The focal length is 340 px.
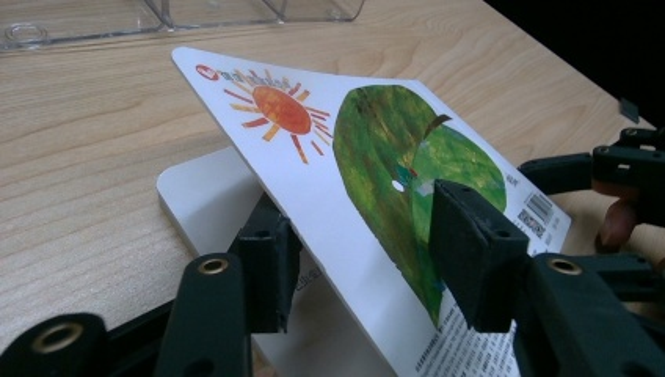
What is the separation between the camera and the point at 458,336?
0.088 meters

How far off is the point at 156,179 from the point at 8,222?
48mm

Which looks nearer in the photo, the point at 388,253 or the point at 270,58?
the point at 388,253

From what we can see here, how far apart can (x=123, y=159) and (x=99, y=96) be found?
4.0 cm

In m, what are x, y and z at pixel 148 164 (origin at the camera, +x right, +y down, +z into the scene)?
(-0.079, -0.011, 0.145)

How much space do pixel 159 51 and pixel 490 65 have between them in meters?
0.292

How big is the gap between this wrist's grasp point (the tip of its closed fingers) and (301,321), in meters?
0.048

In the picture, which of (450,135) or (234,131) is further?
(450,135)

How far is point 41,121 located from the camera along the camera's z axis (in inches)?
5.52

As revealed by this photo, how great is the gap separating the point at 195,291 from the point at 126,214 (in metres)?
0.089

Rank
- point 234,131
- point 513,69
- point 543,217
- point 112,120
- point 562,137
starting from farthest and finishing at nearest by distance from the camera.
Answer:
1. point 513,69
2. point 562,137
3. point 543,217
4. point 112,120
5. point 234,131

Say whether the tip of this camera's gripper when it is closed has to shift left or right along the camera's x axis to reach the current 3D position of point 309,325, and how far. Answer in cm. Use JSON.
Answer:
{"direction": "left", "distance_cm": 1.8}

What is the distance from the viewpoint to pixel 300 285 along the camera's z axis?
13.0 centimetres

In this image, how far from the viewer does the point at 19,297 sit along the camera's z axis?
0.104 meters

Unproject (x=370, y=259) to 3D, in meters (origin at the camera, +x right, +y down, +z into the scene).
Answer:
(0.010, 0.018, 0.088)

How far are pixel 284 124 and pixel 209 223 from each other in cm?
5.8

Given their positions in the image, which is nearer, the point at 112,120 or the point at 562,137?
the point at 112,120

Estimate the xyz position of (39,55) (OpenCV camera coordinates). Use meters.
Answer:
(-0.138, -0.063, 0.160)

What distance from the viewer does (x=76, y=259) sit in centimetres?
11.5

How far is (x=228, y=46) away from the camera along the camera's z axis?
0.212 m

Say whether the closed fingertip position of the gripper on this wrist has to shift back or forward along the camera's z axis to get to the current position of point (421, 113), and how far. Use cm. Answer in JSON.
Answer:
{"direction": "forward", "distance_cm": 7.4}

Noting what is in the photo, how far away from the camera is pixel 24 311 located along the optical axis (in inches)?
4.04

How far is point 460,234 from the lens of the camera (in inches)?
3.24

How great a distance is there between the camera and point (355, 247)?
0.289 feet

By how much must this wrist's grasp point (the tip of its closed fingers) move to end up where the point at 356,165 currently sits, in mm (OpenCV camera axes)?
(-1, -15, 3)

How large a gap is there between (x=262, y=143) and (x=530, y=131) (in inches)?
10.37

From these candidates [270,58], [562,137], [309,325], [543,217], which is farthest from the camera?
[562,137]
